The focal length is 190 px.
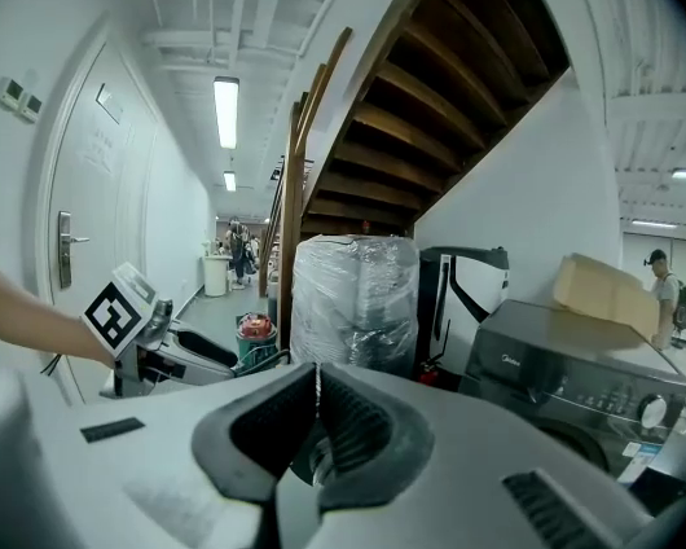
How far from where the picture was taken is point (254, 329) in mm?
1314

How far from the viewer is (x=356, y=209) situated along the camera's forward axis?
1729 millimetres

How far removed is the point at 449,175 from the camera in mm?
1584

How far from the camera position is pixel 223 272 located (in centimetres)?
322.9

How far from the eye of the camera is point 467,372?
45.1 centimetres

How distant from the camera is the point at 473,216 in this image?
58.28 inches

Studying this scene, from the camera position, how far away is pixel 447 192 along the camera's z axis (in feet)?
5.400

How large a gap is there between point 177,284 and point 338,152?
238.5cm

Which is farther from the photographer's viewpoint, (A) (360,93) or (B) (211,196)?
(B) (211,196)

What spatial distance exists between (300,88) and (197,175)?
92.45 inches

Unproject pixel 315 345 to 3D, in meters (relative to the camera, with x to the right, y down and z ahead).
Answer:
(-0.137, 0.360, 0.958)

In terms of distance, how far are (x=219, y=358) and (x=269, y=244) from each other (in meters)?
2.725

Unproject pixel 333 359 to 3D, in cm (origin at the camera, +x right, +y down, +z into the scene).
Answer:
(-4.1, 39.7, 87.9)

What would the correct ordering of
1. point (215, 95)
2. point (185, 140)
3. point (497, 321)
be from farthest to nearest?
point (185, 140) > point (215, 95) > point (497, 321)

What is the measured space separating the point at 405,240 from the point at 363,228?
0.953m

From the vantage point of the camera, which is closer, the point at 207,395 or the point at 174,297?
the point at 207,395

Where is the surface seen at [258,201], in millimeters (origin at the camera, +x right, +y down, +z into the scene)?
(-1841, -1603, 3854)

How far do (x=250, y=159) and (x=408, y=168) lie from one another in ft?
8.980

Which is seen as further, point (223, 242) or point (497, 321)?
point (223, 242)

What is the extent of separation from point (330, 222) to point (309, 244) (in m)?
0.829

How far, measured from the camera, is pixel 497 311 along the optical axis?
0.586 meters

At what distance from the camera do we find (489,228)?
53.81 inches

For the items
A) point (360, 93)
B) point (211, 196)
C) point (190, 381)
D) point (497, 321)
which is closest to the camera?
point (190, 381)
